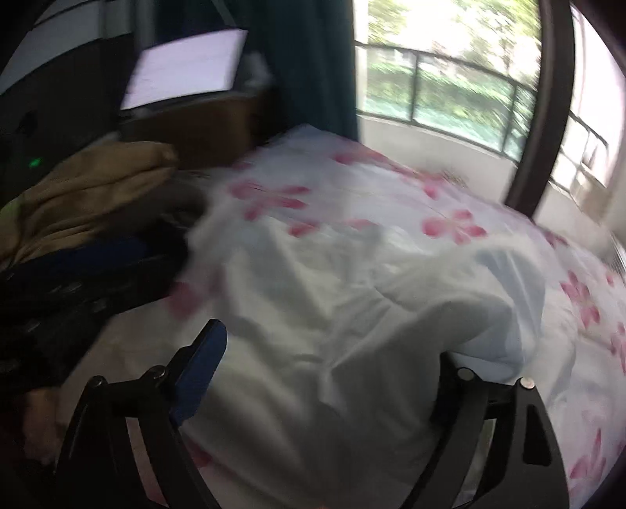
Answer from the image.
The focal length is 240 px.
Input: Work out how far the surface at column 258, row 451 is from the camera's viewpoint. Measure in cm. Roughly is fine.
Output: 11
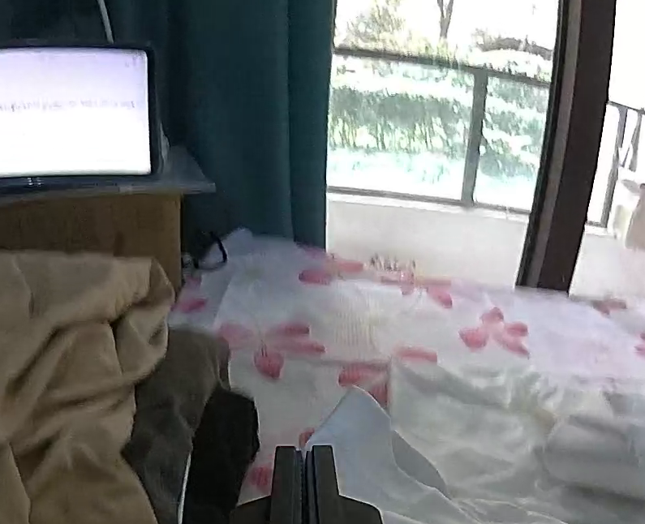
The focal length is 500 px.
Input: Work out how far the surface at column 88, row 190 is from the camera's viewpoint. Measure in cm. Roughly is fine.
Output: 42
